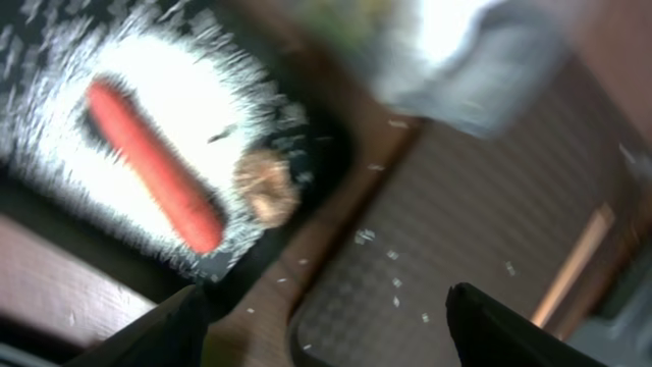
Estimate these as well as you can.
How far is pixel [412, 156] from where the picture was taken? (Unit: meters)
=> 0.310 m
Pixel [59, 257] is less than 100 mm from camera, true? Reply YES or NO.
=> NO
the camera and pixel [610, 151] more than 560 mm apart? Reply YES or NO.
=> NO
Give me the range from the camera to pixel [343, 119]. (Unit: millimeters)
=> 286 mm
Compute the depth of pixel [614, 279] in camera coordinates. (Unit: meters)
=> 0.430 m
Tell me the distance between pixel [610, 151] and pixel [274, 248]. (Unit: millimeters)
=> 402 mm
